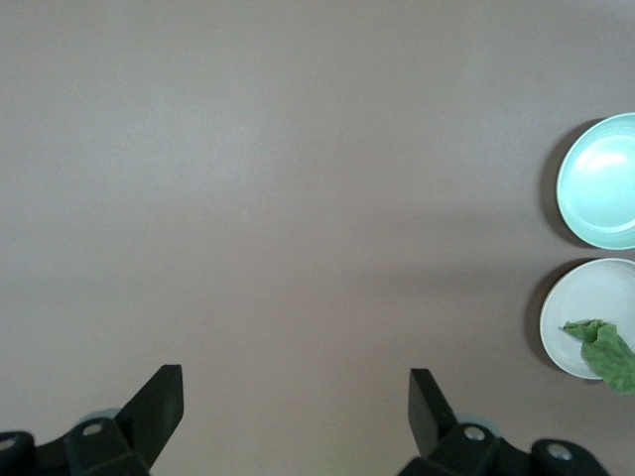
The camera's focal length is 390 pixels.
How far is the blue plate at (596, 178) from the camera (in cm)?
57.5
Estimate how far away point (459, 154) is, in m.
0.577
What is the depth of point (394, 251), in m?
0.602
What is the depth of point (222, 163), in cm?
58.3
